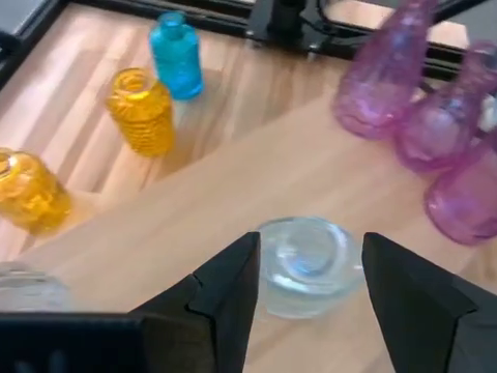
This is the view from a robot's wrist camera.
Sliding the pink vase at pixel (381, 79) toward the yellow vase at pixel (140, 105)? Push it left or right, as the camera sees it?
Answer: left
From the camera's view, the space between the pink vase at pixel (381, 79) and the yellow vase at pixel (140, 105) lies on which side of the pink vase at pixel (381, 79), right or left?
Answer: left
